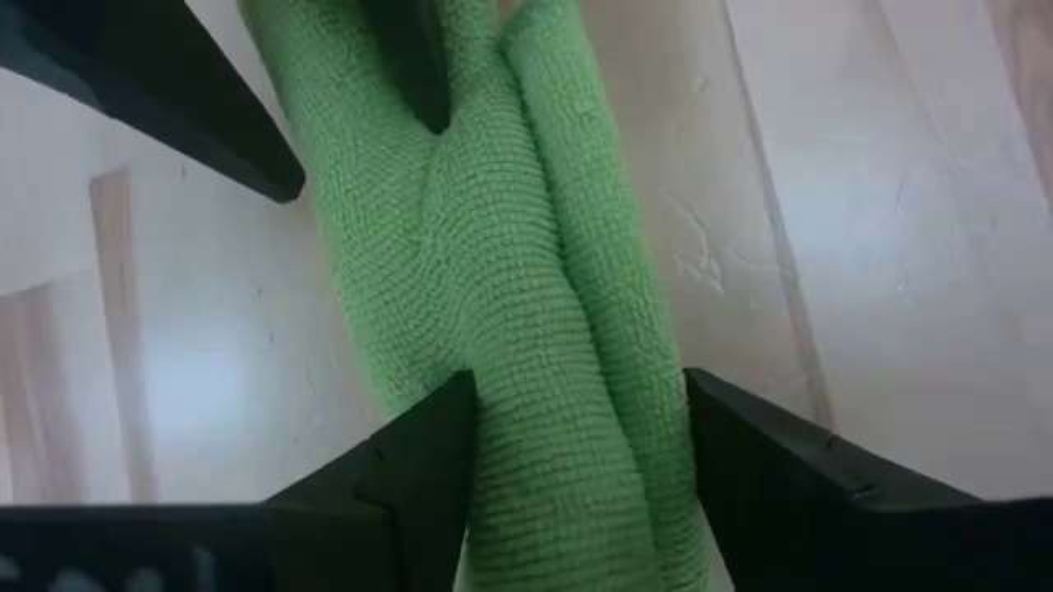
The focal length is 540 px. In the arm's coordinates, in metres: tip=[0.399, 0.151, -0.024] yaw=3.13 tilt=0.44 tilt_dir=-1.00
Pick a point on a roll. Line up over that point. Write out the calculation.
Roll: at (512, 313)
Spot straight below the gripper: (580, 388)
Error right in the picture ≈ -0.010 m
Error up in the picture ≈ 0.016 m
Picture right, in the arm's axes = (cos(yaw), sin(yaw)) = (cos(3.13), sin(3.13)) = (-1.000, 0.012)
Picture up, in the arm's axes = (-sin(yaw), cos(yaw)) = (-0.012, -1.000)
Move = error right × picture right + error up × picture up = -0.010 × (-1.000, 0.012) + 0.016 × (-0.012, -1.000) = (0.010, -0.016) m
Goal = tip + move = (0.399, 0.151) + (0.010, -0.016) = (0.409, 0.135) m
Distance to move = √(0.010² + (-0.016)²) = 0.019 m
Lined up before the move (within 0.02 m)? 0.019 < 0.02, so yes
